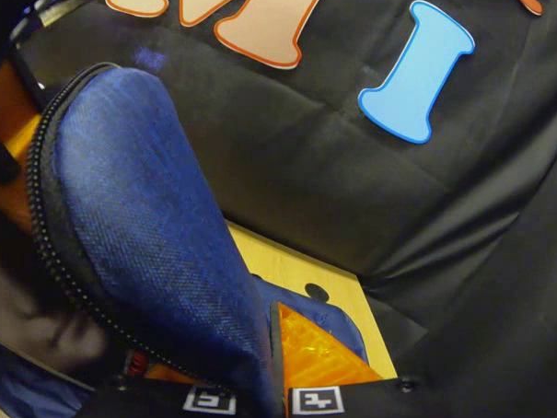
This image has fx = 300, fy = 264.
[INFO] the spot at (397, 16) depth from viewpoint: 14.0 inches
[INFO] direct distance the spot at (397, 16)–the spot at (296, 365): 20.9 inches
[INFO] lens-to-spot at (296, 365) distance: 3.6 inches
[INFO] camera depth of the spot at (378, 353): 15.7 inches
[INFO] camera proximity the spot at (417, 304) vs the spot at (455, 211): the spot at (455, 211)
